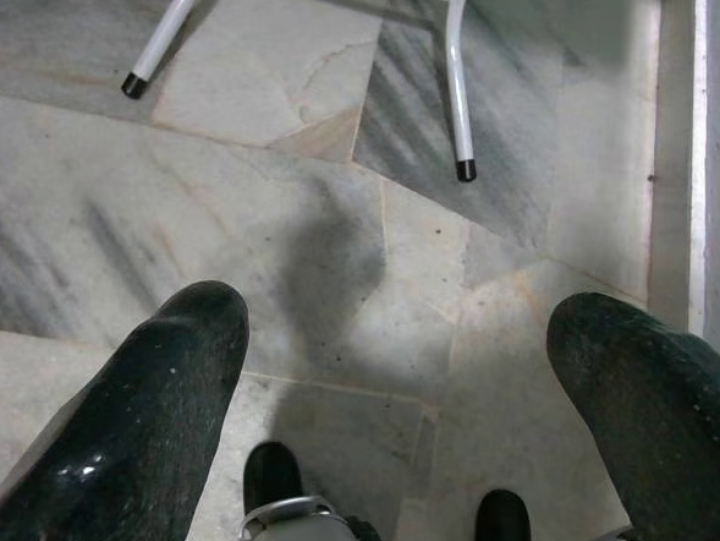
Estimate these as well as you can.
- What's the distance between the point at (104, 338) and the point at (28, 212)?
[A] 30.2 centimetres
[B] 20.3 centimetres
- B
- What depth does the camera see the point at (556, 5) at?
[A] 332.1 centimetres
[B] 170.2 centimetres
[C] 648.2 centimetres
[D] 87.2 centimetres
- D
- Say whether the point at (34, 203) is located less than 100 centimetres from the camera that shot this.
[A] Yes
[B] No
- A
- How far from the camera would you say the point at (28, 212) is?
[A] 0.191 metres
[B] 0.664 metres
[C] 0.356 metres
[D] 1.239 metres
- B
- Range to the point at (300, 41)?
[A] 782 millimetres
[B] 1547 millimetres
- A
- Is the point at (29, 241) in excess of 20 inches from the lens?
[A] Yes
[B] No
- A
